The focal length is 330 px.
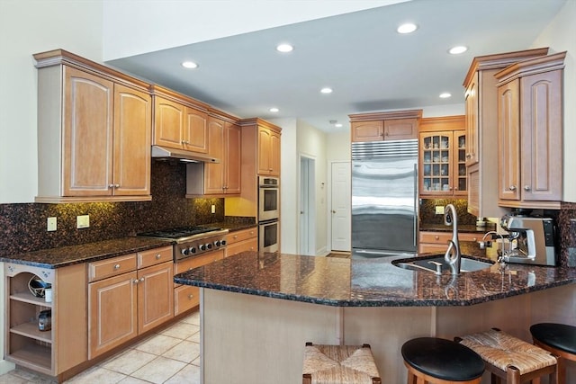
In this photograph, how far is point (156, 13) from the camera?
2850mm

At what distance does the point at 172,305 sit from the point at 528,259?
3.08 meters

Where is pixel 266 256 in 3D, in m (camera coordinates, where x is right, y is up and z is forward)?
(-0.16, -0.49, 2.49)

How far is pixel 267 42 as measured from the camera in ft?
8.88

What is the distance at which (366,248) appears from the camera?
4.57 meters

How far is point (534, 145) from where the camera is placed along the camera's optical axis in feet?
7.32

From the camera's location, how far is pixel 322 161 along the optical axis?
23.0 feet

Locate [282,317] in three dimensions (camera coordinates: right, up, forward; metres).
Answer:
(-0.03, -0.71, 1.88)

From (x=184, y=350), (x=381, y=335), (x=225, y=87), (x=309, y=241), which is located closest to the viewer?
(x=381, y=335)

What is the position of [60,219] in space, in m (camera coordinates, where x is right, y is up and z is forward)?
(-1.93, -0.24, 2.83)

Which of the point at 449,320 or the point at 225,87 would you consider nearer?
the point at 449,320

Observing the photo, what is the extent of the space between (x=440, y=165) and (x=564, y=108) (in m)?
2.46

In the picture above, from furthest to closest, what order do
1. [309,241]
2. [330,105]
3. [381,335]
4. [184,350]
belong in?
1. [309,241]
2. [330,105]
3. [184,350]
4. [381,335]

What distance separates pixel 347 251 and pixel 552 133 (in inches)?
212

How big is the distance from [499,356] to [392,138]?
3308 mm

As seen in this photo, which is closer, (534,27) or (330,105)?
(534,27)

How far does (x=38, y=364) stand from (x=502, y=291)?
10.0ft

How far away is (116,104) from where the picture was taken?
2.95 m

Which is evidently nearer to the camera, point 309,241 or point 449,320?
point 449,320

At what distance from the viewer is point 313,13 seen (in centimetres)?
234

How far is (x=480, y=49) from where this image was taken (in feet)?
9.39

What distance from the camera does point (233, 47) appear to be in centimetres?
280

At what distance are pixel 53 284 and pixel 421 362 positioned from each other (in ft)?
7.71
